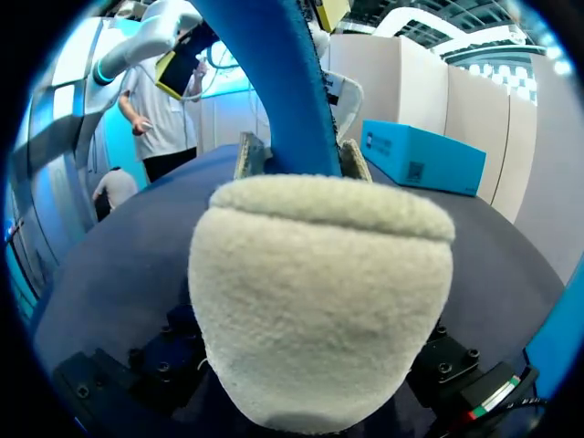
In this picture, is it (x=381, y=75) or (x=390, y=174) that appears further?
(x=381, y=75)

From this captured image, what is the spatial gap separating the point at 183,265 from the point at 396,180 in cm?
44.3

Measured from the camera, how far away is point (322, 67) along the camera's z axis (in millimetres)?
1443

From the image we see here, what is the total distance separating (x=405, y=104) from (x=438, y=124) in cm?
58.6

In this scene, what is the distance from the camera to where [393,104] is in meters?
1.328

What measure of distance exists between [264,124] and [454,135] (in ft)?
6.910

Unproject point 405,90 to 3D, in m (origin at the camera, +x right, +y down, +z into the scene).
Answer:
(0.889, -1.182, 1.220)

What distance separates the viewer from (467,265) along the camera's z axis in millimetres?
174

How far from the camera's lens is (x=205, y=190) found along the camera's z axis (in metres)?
0.338

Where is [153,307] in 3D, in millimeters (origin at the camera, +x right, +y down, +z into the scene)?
(-132, 72, 118)

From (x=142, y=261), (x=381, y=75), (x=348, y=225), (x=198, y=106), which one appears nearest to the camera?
(x=348, y=225)

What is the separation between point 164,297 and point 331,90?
22.0 centimetres

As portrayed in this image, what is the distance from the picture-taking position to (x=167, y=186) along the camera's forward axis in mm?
367

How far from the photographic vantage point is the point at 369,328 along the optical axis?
34 mm

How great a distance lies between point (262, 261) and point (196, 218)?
0.258 metres

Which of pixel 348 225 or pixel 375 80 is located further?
pixel 375 80

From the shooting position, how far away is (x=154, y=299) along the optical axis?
125 mm

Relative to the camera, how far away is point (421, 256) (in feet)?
0.113

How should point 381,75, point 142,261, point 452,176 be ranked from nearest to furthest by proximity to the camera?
point 142,261 → point 452,176 → point 381,75

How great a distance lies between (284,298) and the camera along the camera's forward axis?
0.036 m

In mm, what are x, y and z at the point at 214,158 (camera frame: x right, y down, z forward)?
(-314, -232, 594)

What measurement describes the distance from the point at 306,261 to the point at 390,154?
19.38 inches

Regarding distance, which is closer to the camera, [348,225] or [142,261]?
[348,225]
